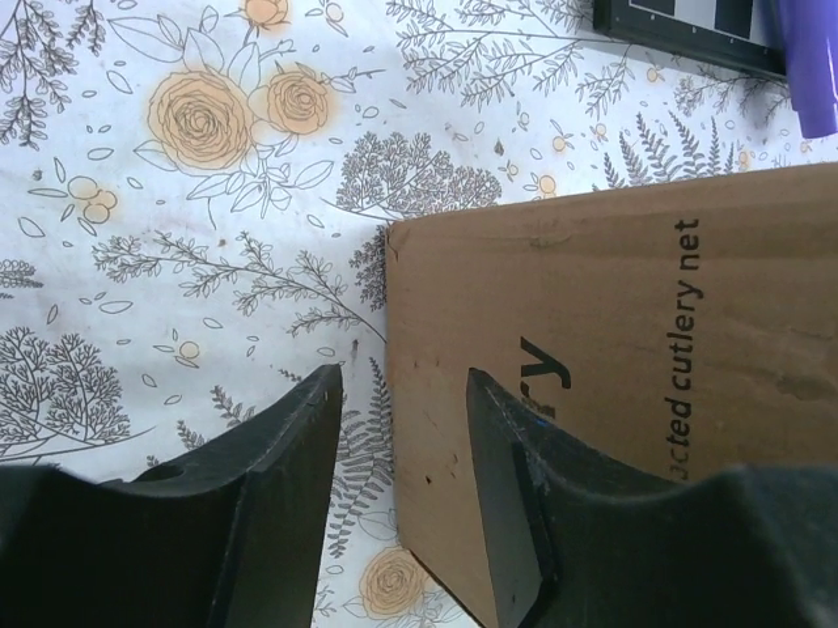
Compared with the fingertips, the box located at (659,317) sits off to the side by 6 centimetres right.
